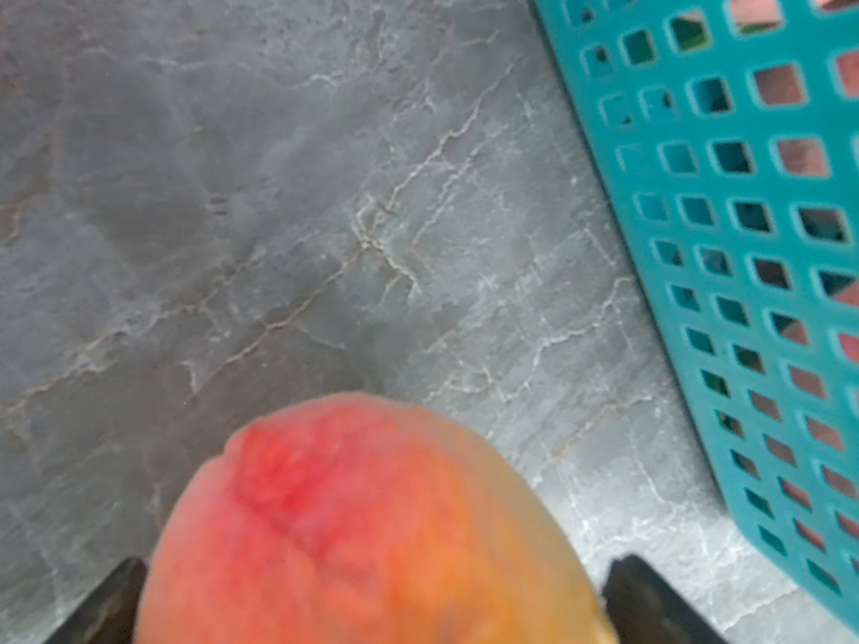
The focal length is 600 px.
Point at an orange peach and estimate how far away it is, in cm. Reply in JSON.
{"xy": [373, 623], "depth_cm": 6.3}
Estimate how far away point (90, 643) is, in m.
0.075
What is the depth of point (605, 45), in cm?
11.9
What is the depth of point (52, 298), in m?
0.104
